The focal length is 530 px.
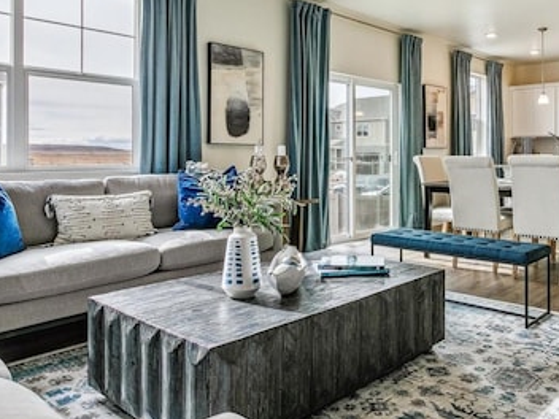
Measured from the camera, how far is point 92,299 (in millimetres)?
2370

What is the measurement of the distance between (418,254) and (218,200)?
331cm

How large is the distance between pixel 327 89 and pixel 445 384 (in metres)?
3.70

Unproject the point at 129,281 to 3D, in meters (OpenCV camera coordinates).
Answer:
(-0.84, 0.40, 3.22)

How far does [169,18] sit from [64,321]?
2.38 m

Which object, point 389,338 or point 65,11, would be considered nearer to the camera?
point 389,338

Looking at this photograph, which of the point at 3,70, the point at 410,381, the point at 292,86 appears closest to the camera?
the point at 410,381

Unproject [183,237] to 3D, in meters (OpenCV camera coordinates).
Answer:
(-0.60, 0.17, 3.59)

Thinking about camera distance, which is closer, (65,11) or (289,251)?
(289,251)

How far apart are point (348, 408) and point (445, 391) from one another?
0.44 m

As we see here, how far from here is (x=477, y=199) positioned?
172 inches

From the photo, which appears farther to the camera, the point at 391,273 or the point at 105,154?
the point at 105,154

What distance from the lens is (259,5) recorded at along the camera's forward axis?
16.1ft

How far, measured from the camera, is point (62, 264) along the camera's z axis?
294cm

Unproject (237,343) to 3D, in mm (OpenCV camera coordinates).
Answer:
(-130, 442, 1847)

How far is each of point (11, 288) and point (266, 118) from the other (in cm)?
281

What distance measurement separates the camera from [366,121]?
6307mm

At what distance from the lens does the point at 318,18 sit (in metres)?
5.30

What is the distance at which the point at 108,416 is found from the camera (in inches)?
88.9

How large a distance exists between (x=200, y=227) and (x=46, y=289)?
122cm

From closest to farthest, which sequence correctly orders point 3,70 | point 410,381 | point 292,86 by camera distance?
point 410,381 < point 3,70 < point 292,86

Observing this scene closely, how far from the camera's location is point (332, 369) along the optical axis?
7.19 feet

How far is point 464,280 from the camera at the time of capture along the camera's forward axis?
165 inches
